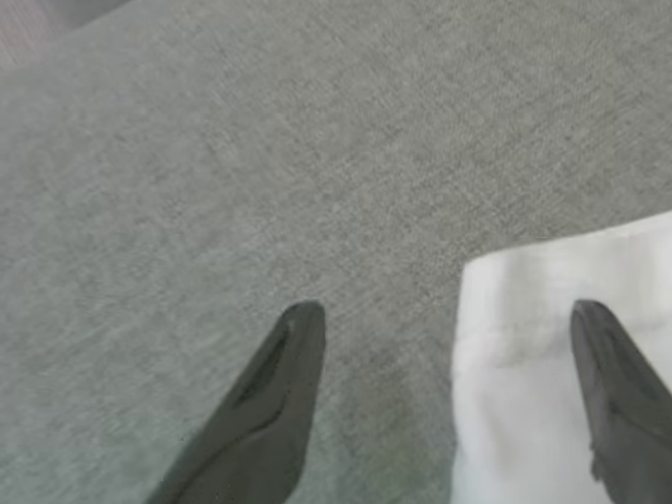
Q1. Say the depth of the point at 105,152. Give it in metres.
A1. 0.143 m

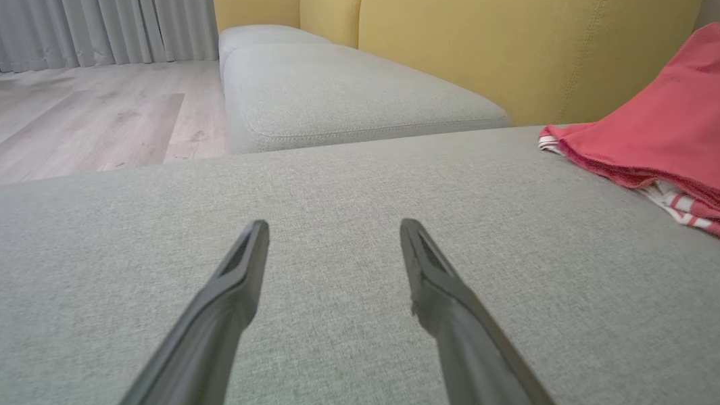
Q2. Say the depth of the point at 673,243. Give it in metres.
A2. 0.238 m

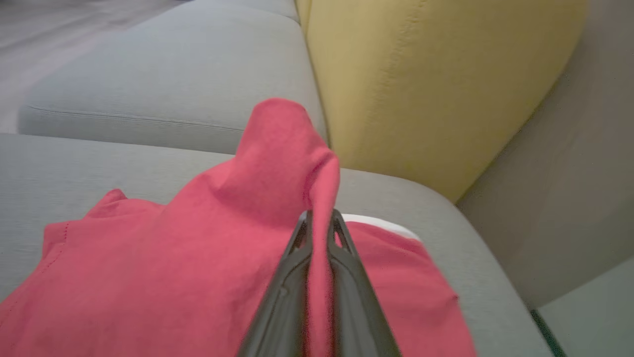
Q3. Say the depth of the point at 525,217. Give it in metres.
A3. 0.452 m

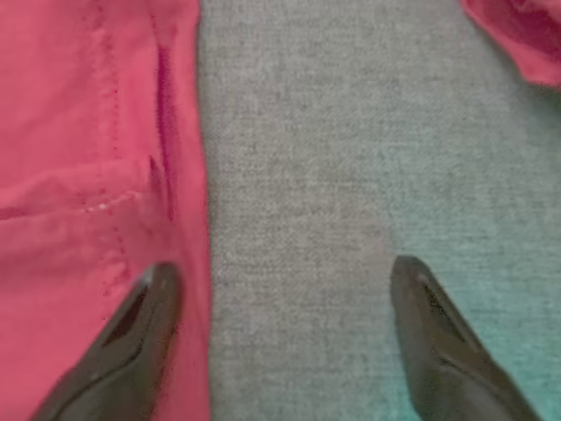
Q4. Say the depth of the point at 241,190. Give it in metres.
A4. 0.112 m

